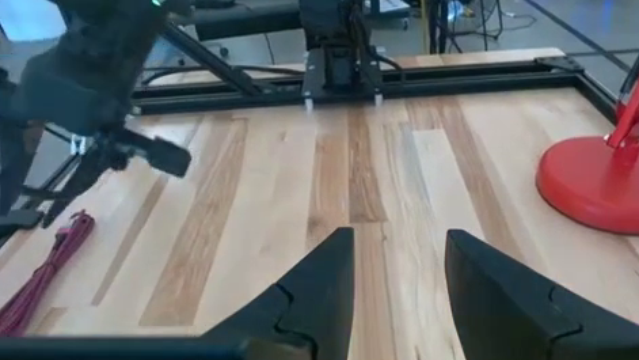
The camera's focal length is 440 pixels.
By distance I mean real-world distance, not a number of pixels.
Input: Can you estimate how far the point at column 475, row 257 is from the point at column 267, row 295?
Output: ~4.1 centimeters
Input: closest to cam between the point at column 461, row 42 and the point at column 269, row 133?
Output: the point at column 269, row 133
Input: Range to the point at column 267, row 295?
Output: ~7.2 centimeters
Input: In this picture, how far from the camera is the point at column 475, row 257?
Output: ~8.5 centimeters
Input: What distance is there between the point at column 334, row 167 and the point at column 461, row 42?
Output: ~277.0 centimeters
